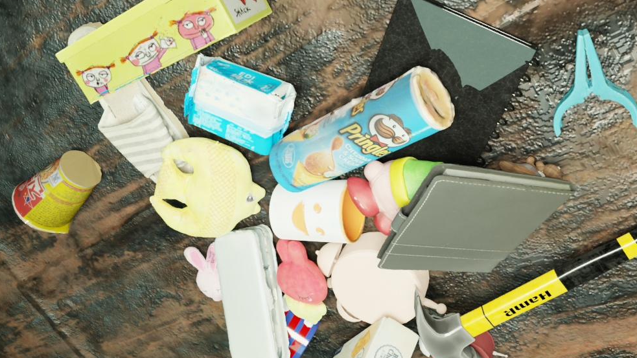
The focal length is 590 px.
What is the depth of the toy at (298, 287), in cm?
83.4
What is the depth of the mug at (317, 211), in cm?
79.0
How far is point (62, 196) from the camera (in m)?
0.89
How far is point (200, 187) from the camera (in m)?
0.81
